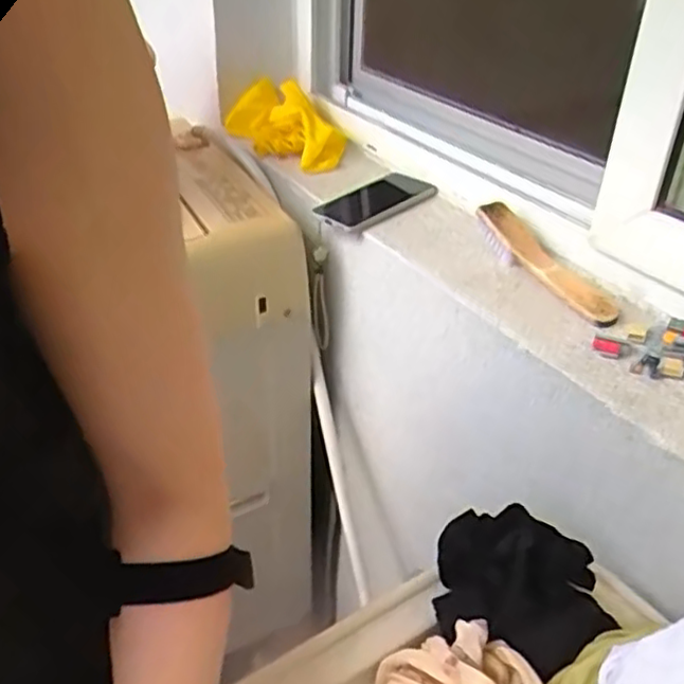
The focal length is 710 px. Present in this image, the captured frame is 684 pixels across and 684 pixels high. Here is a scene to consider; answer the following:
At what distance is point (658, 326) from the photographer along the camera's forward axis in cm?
66.2

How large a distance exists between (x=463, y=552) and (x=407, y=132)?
23.26 inches

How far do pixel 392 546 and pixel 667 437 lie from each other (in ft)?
1.647

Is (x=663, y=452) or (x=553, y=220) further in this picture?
(x=553, y=220)

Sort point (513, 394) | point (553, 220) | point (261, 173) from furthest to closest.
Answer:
point (261, 173) → point (553, 220) → point (513, 394)

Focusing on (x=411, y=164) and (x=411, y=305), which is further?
(x=411, y=164)

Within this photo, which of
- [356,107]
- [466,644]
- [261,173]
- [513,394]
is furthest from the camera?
[356,107]

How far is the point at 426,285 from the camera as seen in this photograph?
76.5 cm

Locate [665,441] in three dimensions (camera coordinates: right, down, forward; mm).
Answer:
(253, 78, 553)

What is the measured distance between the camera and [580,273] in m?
0.737

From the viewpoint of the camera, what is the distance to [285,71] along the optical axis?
1111 mm

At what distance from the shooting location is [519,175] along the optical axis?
2.723ft

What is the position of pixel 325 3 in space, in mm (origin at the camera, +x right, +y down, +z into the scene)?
(-24, -503, 1050)

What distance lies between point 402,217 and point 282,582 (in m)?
0.589

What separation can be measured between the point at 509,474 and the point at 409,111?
1.737 ft

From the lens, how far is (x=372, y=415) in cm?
94.6

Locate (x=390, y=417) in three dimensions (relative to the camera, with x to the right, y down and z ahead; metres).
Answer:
(0.062, 0.098, 0.914)

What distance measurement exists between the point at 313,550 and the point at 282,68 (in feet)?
2.440

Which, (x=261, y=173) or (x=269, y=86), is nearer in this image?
(x=261, y=173)

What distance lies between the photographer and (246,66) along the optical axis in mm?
1113

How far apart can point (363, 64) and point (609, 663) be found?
89.8 cm

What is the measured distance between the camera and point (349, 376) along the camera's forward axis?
38.36 inches

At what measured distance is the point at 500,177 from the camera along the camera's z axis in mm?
847
